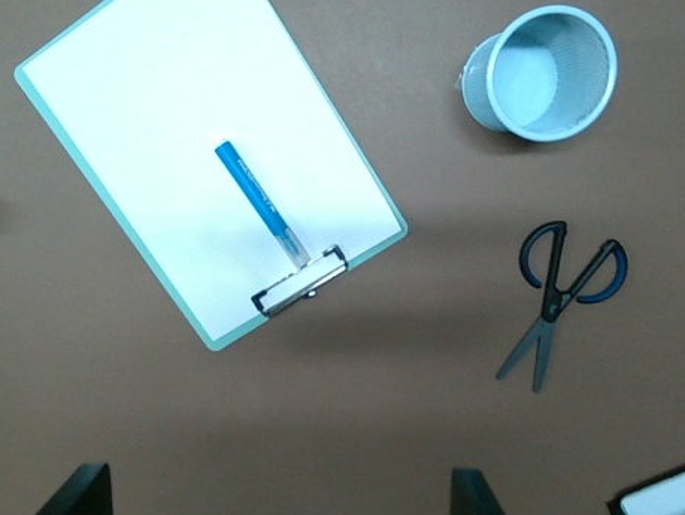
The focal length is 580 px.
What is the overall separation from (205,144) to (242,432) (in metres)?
0.283

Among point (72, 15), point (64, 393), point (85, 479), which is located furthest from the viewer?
point (64, 393)

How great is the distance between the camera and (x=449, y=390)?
1.834 ft

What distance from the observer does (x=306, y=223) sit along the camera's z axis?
525 mm

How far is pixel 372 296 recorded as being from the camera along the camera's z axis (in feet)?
1.775

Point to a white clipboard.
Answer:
(157, 76)

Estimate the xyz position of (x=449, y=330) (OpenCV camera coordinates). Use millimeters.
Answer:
(101, 69, 547)

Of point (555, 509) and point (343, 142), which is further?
point (555, 509)

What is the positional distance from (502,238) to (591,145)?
110mm

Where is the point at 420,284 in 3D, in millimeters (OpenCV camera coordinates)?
(72, 25, 538)

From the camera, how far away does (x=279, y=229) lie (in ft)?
1.693

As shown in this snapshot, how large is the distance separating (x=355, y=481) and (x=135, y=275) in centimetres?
30.0

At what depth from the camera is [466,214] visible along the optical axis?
52.5cm

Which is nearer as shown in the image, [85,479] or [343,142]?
[85,479]

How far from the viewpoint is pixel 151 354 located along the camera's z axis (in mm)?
555

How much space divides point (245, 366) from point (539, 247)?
0.297m

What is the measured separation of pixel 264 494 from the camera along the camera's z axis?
585 mm

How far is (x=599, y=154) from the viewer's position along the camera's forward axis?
51.2 centimetres

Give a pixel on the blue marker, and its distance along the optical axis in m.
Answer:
(252, 202), 0.510 m
